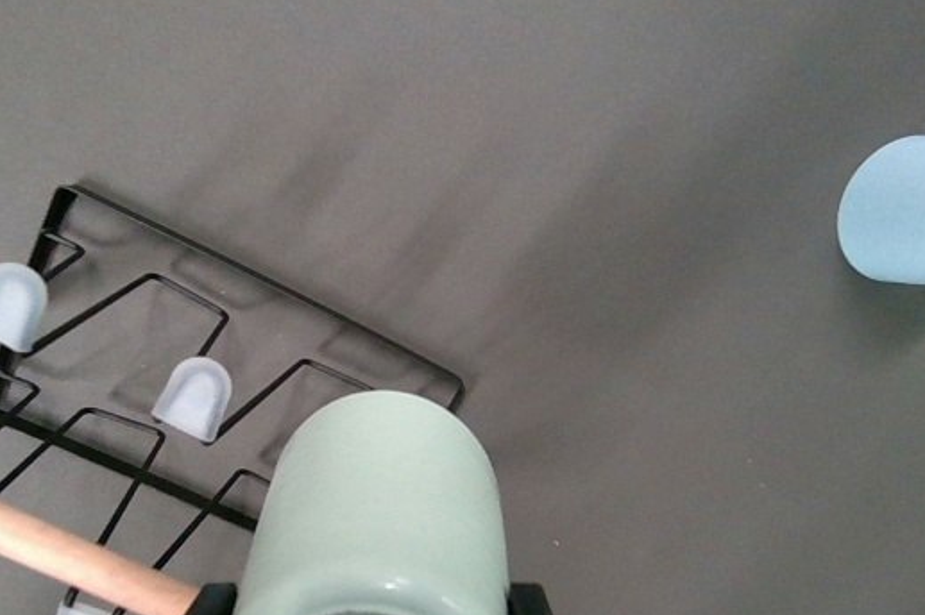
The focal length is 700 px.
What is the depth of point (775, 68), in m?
0.343
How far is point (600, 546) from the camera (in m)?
0.414
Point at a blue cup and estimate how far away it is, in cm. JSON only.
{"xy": [911, 211], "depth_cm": 32.4}
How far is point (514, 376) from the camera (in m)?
0.380
